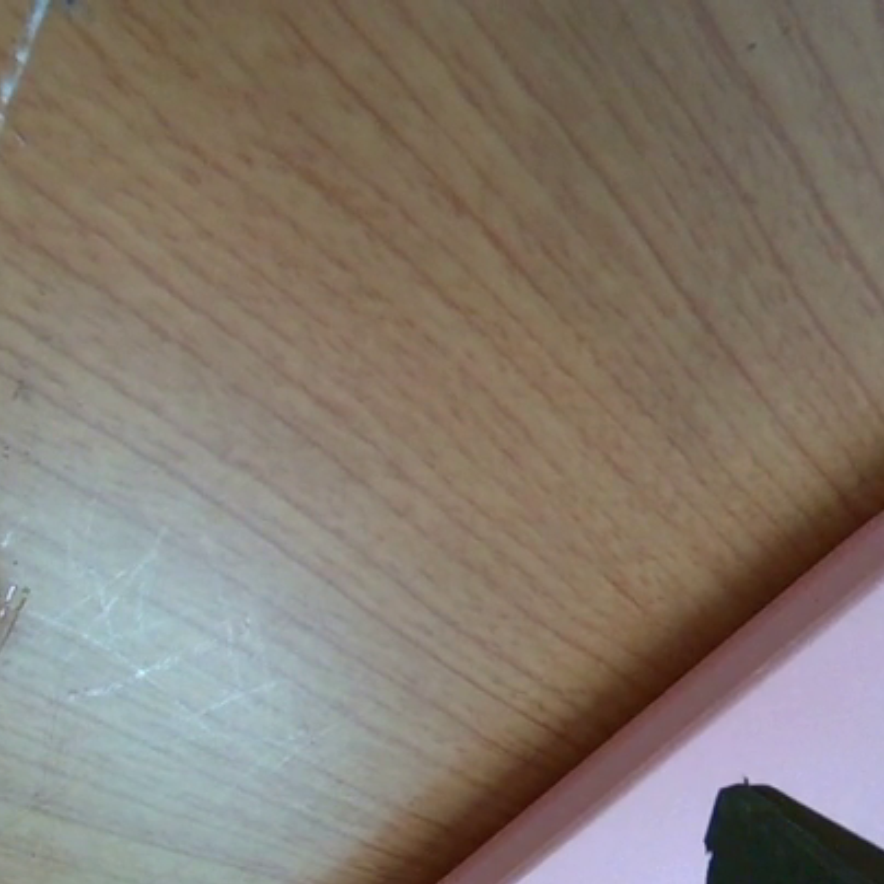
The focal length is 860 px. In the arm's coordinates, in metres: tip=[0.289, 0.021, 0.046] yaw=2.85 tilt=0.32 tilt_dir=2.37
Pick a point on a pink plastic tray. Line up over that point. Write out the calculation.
Pink plastic tray: pixel (882, 694)
Spot straight below the gripper: (280, 644)
Gap right in the picture ≈ 0.120 m
Gap up in the picture ≈ -0.039 m
Picture right, in the arm's axes = (cos(yaw), sin(yaw)) = (cos(2.85), sin(2.85)) = (-0.958, 0.287)
Picture up, in the arm's axes = (-sin(yaw), cos(yaw)) = (-0.287, -0.958)
Move = gap right × picture right + gap up × picture up = 0.120 × (-0.958, 0.287) + (-0.039) × (-0.287, -0.958) = (-0.104, 0.072) m
New position = tip + move = (0.289, 0.021) + (-0.104, 0.072) = (0.185, 0.093) m
Length of the move = √((-0.104)² + 0.072²) = 0.126 m
Lined up to begin with (within 0.02 m)? 0.126 ≥ 0.02, so no
